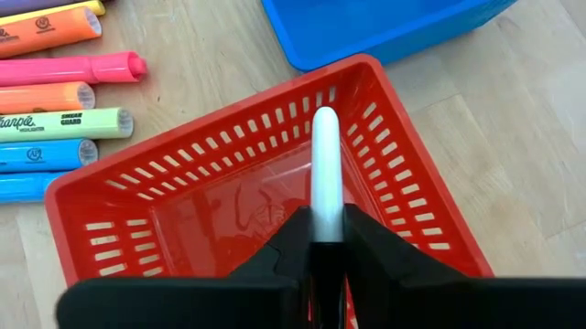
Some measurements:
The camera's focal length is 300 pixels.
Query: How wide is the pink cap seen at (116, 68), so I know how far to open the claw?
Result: 1.7 cm
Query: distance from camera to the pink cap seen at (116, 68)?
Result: 17.8 cm
